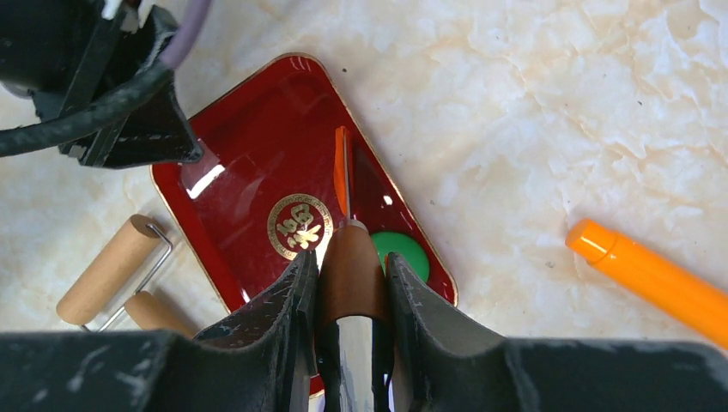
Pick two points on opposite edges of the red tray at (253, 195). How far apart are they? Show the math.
Real size ≈ 17.2 cm
Edges: (208, 277), (383, 170)
Apparent size = sqrt((383 - 208)^2 + (277 - 170)^2) = 205 px
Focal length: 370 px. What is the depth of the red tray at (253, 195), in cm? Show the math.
Depth = focal length * real size / apparent size = 370 * 17.2 / 205 = 31.0 cm
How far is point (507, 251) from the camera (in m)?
0.29
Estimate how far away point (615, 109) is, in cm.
27.2
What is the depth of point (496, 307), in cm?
28.8
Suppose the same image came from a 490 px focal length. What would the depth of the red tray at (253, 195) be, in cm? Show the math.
Depth = focal length * real size / apparent size = 490 * 17.2 / 205 = 41.1 cm
